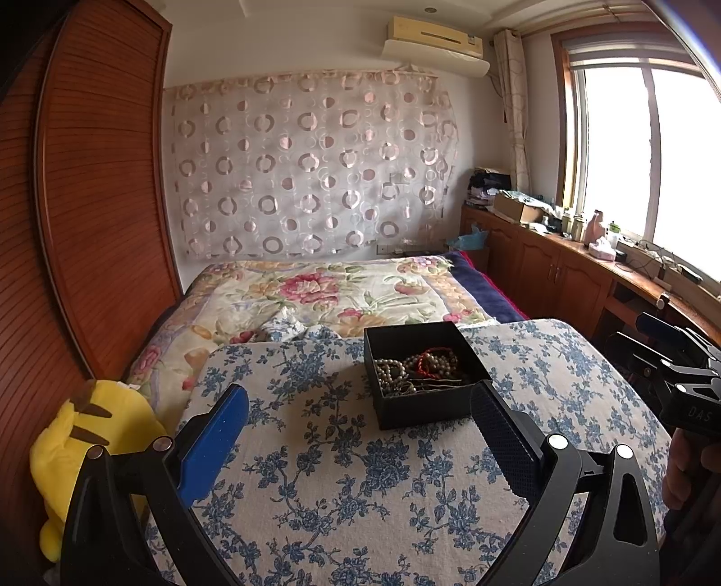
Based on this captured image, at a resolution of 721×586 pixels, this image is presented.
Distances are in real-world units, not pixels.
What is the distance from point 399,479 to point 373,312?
0.83m

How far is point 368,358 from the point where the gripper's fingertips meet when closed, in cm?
21.9

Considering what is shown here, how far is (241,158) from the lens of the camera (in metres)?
1.71

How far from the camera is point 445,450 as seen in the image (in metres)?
0.26

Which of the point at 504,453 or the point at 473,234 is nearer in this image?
the point at 504,453

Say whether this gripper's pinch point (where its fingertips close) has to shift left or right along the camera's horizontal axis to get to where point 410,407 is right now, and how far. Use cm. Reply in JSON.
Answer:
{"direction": "right", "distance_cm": 5.2}

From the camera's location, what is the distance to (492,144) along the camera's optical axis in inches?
76.51

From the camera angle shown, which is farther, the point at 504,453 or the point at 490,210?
the point at 490,210

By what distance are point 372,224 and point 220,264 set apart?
49.00 inches

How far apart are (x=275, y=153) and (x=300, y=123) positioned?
0.29 m

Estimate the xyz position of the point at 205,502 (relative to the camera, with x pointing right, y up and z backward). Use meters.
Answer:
(-0.152, -0.193, -0.190)

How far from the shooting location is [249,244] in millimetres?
2035

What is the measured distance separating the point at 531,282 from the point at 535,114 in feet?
4.62

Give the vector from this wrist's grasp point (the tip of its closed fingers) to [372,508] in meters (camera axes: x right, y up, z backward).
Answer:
(0.012, -0.150, -0.076)

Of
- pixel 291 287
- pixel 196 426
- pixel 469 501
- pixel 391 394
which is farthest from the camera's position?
pixel 291 287

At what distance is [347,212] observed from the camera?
207.4cm

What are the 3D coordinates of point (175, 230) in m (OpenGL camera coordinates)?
(-1.501, 0.623, -1.822)

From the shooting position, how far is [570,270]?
118.3 centimetres

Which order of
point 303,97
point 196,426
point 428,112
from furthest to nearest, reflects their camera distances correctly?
point 428,112 → point 303,97 → point 196,426

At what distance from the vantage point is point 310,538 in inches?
6.93

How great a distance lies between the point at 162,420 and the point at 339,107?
2.12 meters

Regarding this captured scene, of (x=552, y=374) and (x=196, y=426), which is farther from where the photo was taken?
(x=552, y=374)

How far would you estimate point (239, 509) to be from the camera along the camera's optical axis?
0.633ft

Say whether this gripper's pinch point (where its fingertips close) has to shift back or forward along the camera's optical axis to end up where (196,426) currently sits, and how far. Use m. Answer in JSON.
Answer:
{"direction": "back", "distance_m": 0.058}

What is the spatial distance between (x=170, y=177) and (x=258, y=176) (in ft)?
2.47

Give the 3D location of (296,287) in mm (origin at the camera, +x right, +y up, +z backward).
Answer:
(-292, 88, -1251)

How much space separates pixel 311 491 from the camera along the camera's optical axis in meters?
0.22
